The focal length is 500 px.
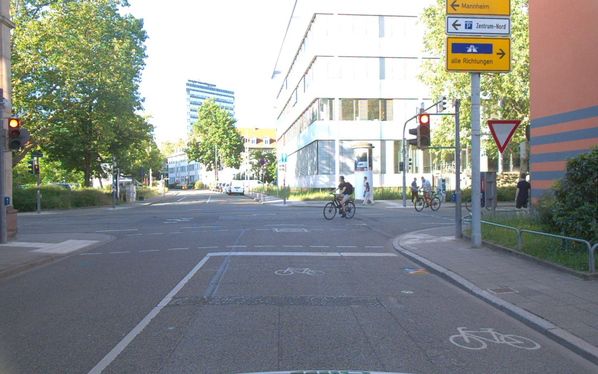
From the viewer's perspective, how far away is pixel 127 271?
950 centimetres

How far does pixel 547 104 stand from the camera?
1641cm

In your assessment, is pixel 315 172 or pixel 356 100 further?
pixel 356 100

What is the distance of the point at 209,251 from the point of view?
38.1 feet

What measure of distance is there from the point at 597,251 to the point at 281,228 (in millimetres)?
10217

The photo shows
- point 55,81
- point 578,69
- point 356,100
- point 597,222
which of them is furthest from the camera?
point 356,100

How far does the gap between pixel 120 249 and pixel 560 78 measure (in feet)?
45.5

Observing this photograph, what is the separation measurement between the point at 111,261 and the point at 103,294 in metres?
3.61

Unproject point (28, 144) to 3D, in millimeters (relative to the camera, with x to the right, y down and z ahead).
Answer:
(-7517, -1039, 13729)

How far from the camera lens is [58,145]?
4345cm

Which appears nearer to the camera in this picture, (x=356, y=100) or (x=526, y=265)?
(x=526, y=265)

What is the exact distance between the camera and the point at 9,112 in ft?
47.1

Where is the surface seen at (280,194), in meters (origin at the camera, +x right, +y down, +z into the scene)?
(-2.31, 0.94, 49.77)

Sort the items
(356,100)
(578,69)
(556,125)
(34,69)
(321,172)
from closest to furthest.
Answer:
(578,69)
(556,125)
(34,69)
(321,172)
(356,100)

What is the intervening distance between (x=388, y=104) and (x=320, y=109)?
23.5 feet

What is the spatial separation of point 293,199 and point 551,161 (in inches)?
1084

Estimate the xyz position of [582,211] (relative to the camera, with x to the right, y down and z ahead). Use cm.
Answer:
(499, 47, 902)

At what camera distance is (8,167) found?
46.8 feet

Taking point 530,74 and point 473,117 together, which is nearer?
point 530,74

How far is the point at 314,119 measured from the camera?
4945cm

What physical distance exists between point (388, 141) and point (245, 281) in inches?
1626

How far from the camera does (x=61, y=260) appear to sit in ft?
37.4

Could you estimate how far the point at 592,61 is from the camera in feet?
47.0
